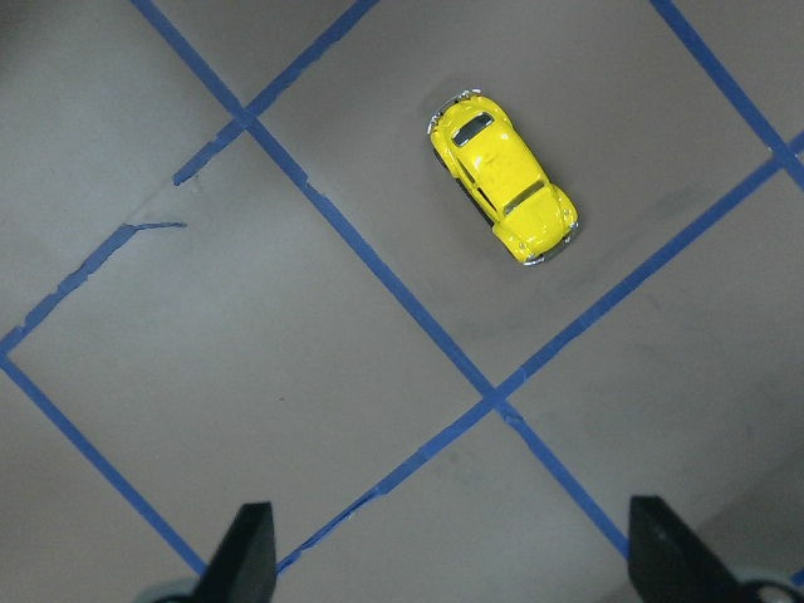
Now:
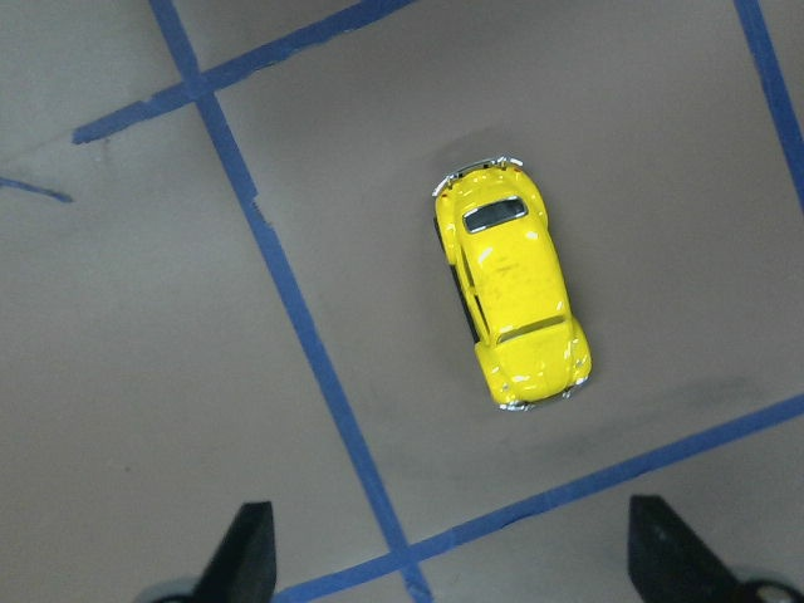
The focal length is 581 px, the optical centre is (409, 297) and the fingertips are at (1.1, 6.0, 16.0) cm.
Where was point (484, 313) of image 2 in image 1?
[487, 197]
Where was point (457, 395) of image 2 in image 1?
[491, 268]
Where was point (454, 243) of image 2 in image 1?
[452, 160]
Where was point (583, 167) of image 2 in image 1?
[523, 78]
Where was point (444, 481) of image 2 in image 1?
[503, 333]
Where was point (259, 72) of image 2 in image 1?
[283, 93]
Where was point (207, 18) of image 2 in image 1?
[236, 70]
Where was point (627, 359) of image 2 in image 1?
[602, 201]
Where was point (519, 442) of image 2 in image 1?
[547, 287]
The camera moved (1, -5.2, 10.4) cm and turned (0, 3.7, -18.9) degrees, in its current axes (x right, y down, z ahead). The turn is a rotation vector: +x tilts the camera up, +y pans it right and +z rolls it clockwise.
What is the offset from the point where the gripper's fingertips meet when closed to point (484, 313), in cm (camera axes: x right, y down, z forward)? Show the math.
Match in image 1: (487, 197)
Lens distortion: small
With the camera's turn undone = (487, 197) rotated by (0, -3.7, 18.9) degrees = (478, 222)
Disparity in y = 222 - 313 = -91 px
Pixels from centre = 222 - 297 = -75 px
Depth = (focal length * move down - pixels from centre * move ahead) / disparity = (581 * (-5.2) - (-75) * 10.4) / (-91) = (-3021.2 - (-780)) / (-91) = -2241.2 / (-91) = 24.6 cm
Right of the camera = (x - centre x) * depth / focal length = (484 - 409) * 24.6 / 581 = 3.2 cm
Down from the camera = (y - centre y) * depth / focal length = (313 - 297) * 24.6 / 581 = 0.7 cm
From the fingertips = (right, down, depth) - fingertips = (3.2, 0.7, 24.6) - (1.1, 6.0, 16.0) = (2.1, -5.3, 8.6) cm
Would the fingertips close on that exact spot? no
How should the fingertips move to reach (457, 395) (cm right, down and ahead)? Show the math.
Match in image 1: (491, 268)
Lens distortion: small
With the camera's turn undone = (491, 268) rotated by (0, -3.7, 18.9) degrees = (459, 290)
Disparity in y = 290 - 395 = -105 px
Pixels from centre = 290 - 297 = -7 px
Depth = (focal length * move down - pixels from centre * move ahead) / disparity = (581 * (-5.2) - (-7) * 10.4) / (-105) = (-3021.2 - (-72.8)) / (-105) = -2948.4 / (-105) = 28.1 cm
Right of the camera = (x - centre x) * depth / focal length = (457 - 409) * 28.1 / 581 = 2.3 cm
Down from the camera = (y - centre y) * depth / focal length = (395 - 297) * 28.1 / 581 = 4.7 cm
From the fingertips = (right, down, depth) - fingertips = (2.3, 4.7, 28.1) - (1.1, 6.0, 16.0) = (1.2, -1.3, 12.1) cm
Would the fingertips close on that exact spot? no
